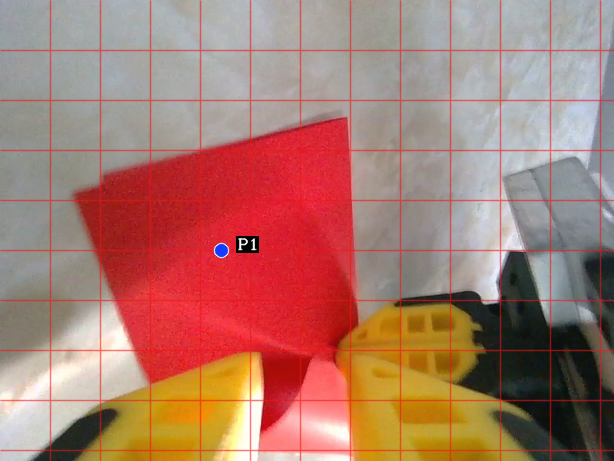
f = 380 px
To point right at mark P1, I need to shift 0.028m left and 0.011m up.
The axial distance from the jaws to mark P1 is 0.042m.
